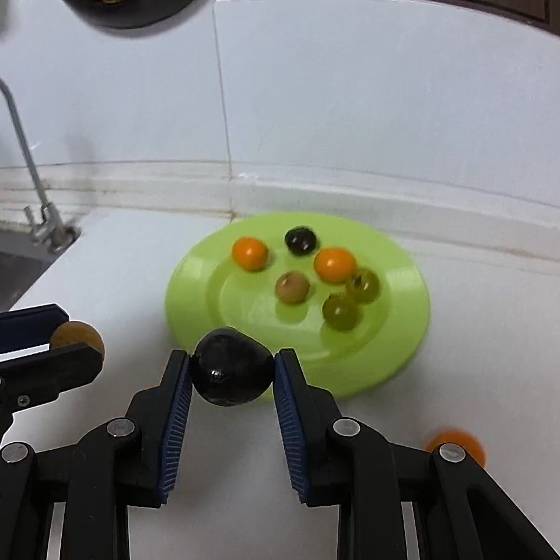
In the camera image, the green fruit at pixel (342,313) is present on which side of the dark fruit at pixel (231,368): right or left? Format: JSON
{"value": "right"}

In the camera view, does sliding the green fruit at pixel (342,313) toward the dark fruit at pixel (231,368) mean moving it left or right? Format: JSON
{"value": "left"}

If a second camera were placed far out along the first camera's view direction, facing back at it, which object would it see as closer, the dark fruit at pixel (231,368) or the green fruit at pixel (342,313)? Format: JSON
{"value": "the green fruit"}

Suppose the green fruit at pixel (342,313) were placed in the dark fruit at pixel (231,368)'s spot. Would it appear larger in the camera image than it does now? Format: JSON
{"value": "yes"}

